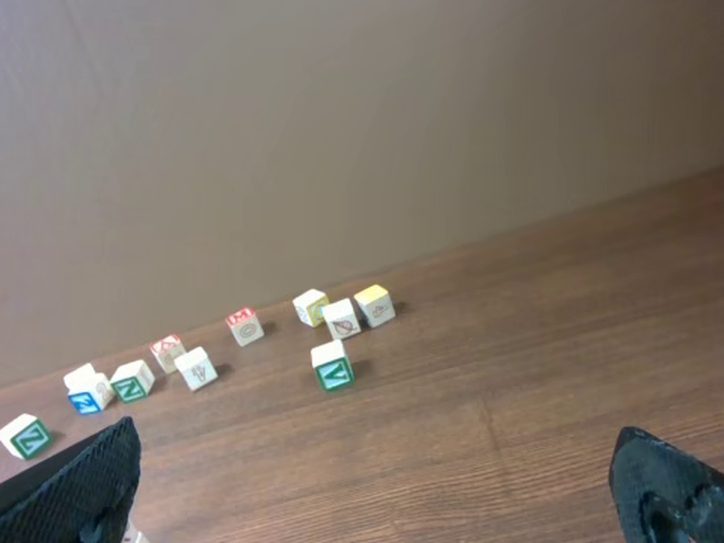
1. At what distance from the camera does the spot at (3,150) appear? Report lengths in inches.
21.9 inches.
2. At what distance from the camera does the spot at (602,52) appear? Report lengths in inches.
21.6 inches.
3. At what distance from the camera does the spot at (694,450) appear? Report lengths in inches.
11.0 inches.
